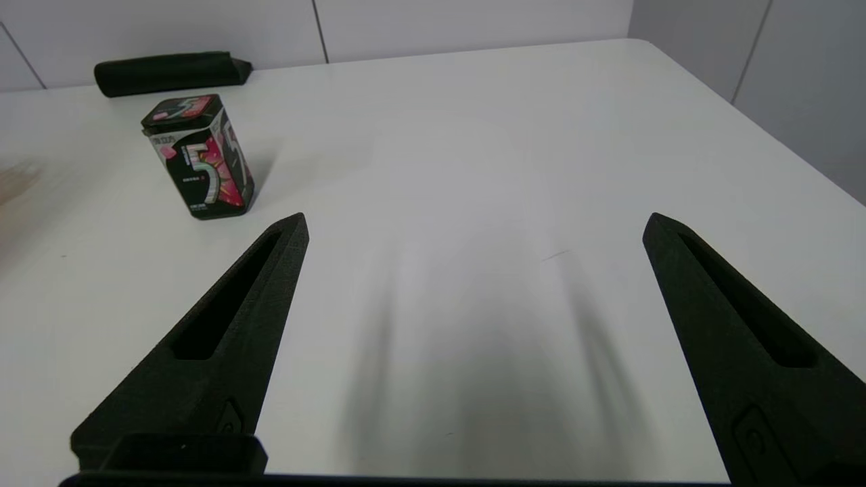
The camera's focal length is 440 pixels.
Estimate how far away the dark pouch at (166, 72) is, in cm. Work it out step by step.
True size ≈ 18.1 cm
Edge pixels: (95, 80), (251, 64)
Apparent size = sqrt((251 - 95)^2 + (80 - 64)^2) = 157 px
Distance = focal length * true size / apparent size = 440 * 18.1 / 157 = 50.7 cm
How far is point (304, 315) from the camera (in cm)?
24.6
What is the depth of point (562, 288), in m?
0.25
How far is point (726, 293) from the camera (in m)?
0.10
